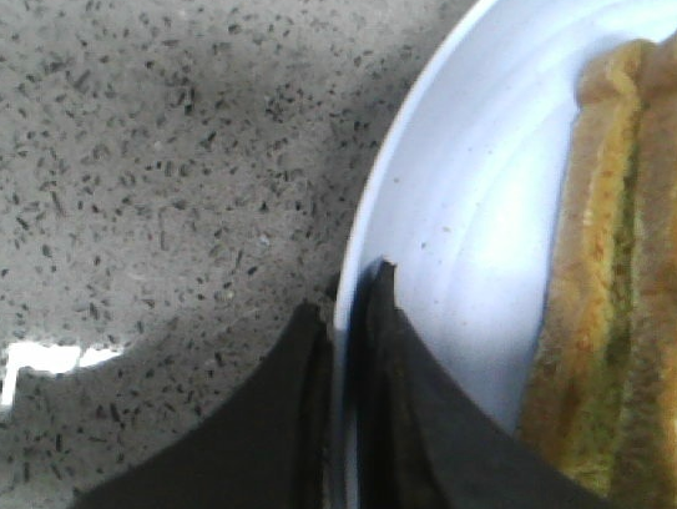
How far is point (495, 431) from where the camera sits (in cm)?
7.8

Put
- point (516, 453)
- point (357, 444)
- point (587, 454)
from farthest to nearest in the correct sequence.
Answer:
point (587, 454), point (357, 444), point (516, 453)

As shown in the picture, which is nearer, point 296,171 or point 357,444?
point 357,444

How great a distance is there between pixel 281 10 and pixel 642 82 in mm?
87

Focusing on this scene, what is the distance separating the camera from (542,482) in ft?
0.219

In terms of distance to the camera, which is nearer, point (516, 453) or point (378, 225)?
point (516, 453)

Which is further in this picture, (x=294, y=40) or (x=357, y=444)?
(x=294, y=40)

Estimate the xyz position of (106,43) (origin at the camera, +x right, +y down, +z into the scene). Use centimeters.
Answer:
(-5.2, -4.8, 13.7)

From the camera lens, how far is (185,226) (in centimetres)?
13.9

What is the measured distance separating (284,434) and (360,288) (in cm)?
5.5

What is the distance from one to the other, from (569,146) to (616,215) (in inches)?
1.02

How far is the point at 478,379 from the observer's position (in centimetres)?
14.8

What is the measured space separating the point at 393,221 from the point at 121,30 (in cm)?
7.5

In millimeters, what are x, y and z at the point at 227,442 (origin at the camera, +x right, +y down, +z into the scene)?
(-13, 22, 74)

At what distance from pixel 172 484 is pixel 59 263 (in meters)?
0.088

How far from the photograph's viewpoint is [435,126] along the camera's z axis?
0.457ft

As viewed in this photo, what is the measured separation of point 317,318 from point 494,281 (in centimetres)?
5.5

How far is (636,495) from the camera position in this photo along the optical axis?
0.125 m

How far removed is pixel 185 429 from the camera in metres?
0.139

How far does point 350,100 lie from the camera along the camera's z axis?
0.144 metres

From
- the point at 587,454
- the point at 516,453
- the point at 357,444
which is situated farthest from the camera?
the point at 587,454

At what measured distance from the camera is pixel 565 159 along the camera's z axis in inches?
6.07

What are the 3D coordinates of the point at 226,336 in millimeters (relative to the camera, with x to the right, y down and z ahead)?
(-25, 18, 140)
